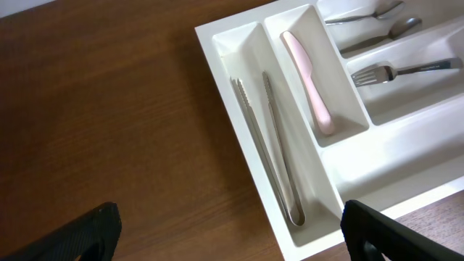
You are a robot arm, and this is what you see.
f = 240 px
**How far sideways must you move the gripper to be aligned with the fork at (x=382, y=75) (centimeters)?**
The left/right gap between the gripper fingers and the fork at (x=382, y=75) measures 23 cm to the right.

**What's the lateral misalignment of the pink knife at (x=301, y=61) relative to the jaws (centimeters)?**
The lateral move that lines the hand up with the pink knife at (x=301, y=61) is 11 cm to the right.

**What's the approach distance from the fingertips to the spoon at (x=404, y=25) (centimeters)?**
Along the tool axis, the spoon at (x=404, y=25) sits beyond the tool tip by 34 cm.

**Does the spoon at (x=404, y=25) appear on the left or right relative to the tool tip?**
Aligning the TCP with the spoon at (x=404, y=25) requires a shift to the right.

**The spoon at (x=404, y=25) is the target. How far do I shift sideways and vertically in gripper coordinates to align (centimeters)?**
Aligning the claw with the spoon at (x=404, y=25) in gripper coordinates takes 28 cm to the right and 6 cm up.

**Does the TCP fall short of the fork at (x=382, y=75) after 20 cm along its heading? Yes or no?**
yes

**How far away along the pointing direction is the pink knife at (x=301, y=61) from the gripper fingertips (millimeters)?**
The forward offset of the pink knife at (x=301, y=61) from the gripper's fingertips along the gripper's axis is 311 mm.

